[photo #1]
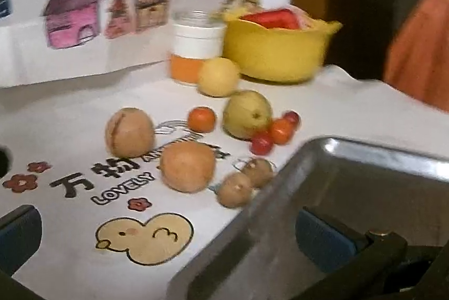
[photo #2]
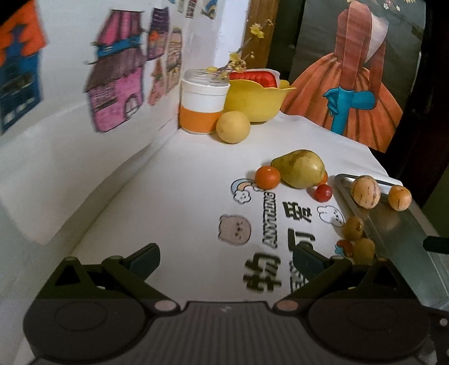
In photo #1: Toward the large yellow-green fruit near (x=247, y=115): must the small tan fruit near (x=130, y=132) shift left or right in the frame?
right

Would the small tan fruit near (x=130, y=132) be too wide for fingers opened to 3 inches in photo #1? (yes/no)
no

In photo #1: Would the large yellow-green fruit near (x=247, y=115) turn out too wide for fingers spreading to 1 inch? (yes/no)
yes

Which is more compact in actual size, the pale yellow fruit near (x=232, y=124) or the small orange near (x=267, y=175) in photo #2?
small orange

